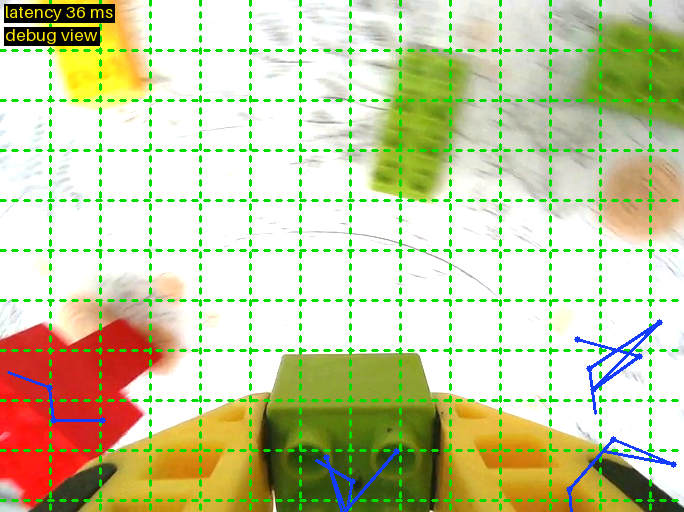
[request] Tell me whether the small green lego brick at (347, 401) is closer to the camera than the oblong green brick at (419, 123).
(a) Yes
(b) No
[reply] (a)
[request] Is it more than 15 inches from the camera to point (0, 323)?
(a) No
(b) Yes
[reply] (a)
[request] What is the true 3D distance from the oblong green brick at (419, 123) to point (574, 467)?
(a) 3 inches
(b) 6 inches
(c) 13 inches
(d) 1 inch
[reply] (b)
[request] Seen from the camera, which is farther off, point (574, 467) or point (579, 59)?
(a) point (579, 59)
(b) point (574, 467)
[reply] (a)
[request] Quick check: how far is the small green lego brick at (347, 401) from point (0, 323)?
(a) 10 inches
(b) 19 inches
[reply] (a)
